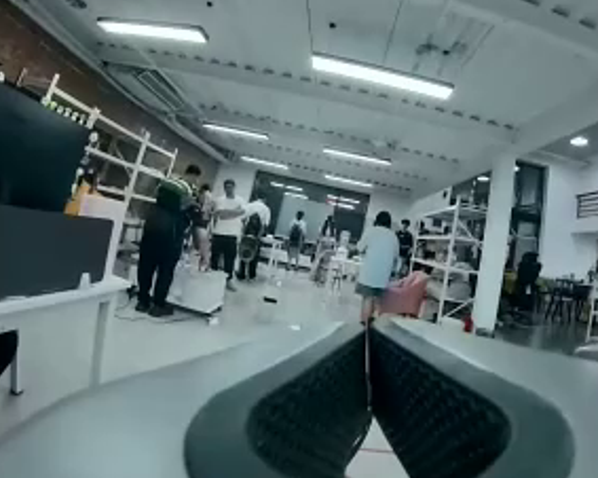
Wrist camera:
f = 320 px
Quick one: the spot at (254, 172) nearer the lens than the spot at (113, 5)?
No
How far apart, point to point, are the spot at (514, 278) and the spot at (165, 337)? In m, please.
4.95 meters
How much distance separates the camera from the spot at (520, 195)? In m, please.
5.39 meters
